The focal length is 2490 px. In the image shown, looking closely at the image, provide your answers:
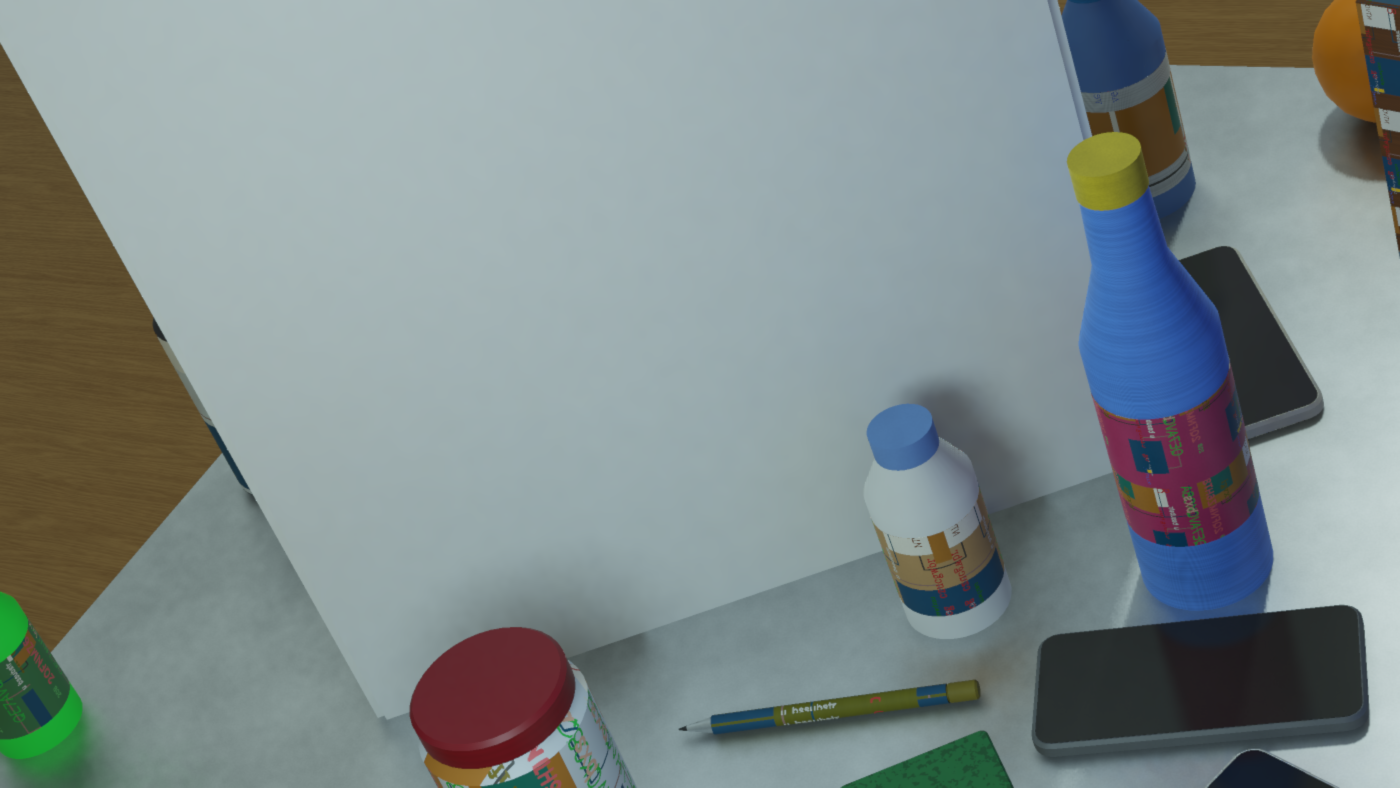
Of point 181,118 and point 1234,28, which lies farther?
point 1234,28

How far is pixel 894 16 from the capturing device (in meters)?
1.04

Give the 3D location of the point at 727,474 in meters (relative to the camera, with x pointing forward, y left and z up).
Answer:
(1.169, -0.013, -0.038)

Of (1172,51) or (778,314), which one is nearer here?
(778,314)

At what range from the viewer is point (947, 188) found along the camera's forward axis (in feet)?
3.59

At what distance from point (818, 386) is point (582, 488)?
0.393 ft

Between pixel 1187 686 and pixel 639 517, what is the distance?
0.27 metres

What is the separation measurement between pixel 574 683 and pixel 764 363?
7.40 inches

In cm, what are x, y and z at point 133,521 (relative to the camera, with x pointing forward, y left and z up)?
(282.5, 64.2, -14.4)

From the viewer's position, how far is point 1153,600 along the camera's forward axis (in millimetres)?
1128

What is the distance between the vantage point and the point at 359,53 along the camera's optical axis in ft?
3.33

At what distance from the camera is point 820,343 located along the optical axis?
1133 mm

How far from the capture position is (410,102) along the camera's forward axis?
1032 millimetres

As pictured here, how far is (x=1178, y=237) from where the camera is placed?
4.356ft

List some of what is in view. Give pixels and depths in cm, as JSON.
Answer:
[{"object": "phone", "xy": [1201, 681], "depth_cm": 107.1}, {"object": "jar", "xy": [513, 717], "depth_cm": 100.9}]

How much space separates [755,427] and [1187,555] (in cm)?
20.6

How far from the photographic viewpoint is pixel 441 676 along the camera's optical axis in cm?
104.2
